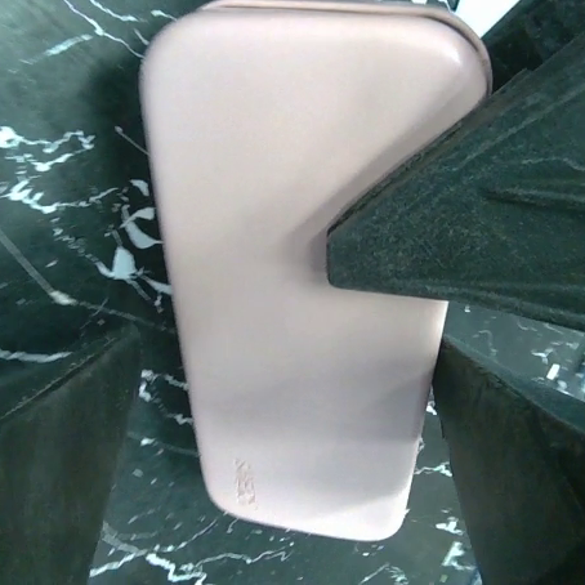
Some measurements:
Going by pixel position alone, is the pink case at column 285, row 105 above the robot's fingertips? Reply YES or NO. YES.
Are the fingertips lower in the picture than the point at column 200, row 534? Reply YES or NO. NO.
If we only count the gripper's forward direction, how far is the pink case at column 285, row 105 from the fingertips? That'd be 9 millimetres.
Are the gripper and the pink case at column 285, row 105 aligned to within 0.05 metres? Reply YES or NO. NO
